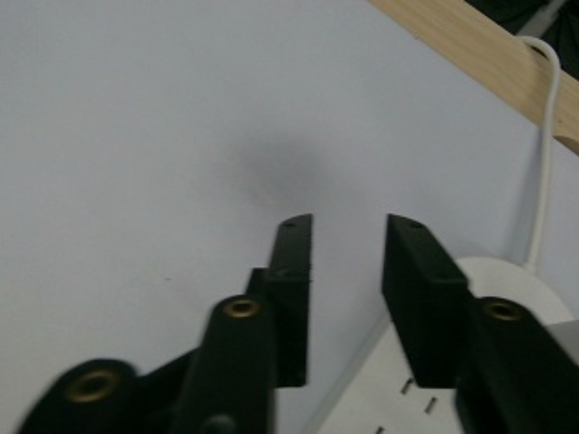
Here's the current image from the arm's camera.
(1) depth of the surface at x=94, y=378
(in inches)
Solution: 2.4 in
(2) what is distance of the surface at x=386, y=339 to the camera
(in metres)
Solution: 0.179 m
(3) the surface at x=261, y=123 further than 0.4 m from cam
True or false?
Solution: false
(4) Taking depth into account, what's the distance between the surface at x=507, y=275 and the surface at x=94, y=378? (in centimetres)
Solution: 19.7 cm
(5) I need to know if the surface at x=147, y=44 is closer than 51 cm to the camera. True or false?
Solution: true
